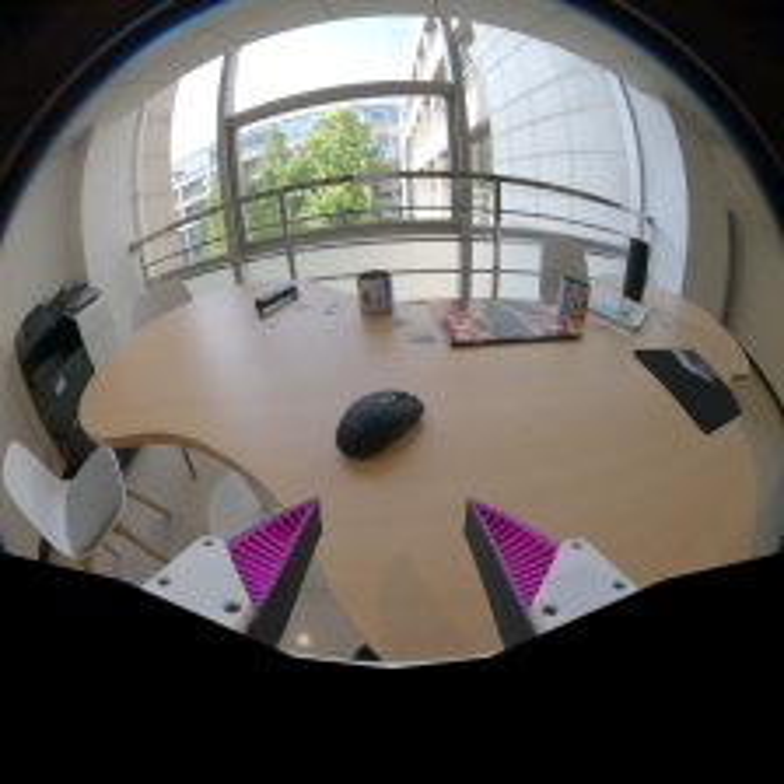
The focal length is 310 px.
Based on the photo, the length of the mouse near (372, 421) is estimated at ninety-three millimetres.
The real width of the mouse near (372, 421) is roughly fifty-six millimetres.
